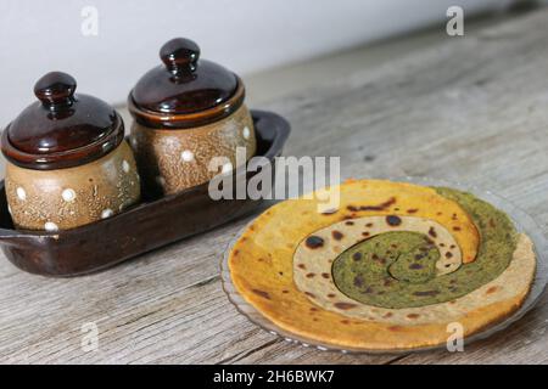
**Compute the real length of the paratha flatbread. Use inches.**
7.6 inches or so.

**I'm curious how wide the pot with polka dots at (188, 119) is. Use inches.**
About 3.2 inches across.

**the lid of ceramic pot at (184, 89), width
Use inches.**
I'd put it at 3.0 inches.

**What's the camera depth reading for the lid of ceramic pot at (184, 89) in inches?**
About 31.3 inches.

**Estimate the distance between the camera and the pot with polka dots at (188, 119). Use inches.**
31.1 inches from the camera.

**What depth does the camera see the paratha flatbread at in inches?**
Depth: 30.1 inches.

